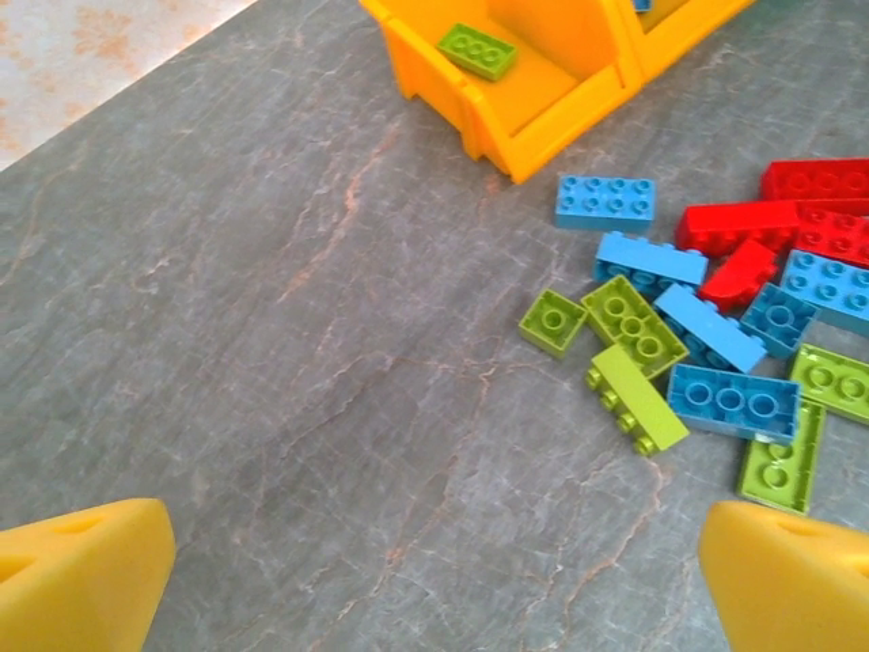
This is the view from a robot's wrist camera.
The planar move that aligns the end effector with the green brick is 32 millimetres right and 87 millimetres up.
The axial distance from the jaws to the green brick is 434 millimetres.
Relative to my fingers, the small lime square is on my right.
